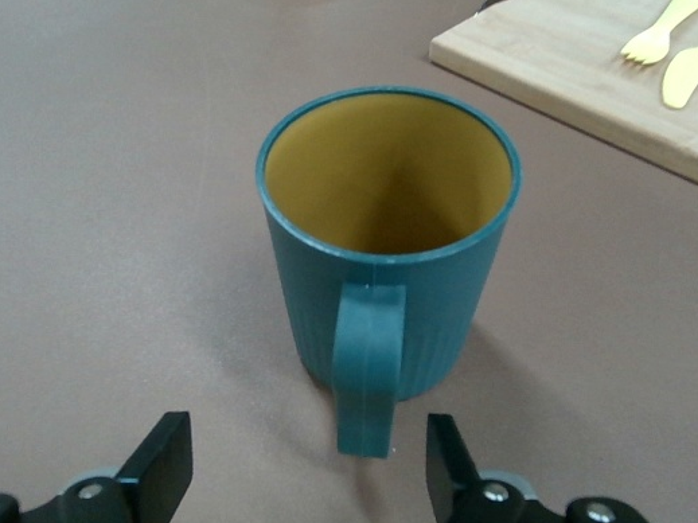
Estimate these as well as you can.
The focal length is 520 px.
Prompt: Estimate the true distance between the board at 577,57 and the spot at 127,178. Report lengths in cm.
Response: The distance is about 30.8 cm.

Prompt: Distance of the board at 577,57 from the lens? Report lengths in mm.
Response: Its depth is about 358 mm.

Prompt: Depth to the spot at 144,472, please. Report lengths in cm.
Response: It's about 12.0 cm away.

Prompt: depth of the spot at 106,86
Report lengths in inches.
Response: That's 14.7 in.

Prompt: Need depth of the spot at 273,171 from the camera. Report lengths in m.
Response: It's 0.171 m away.

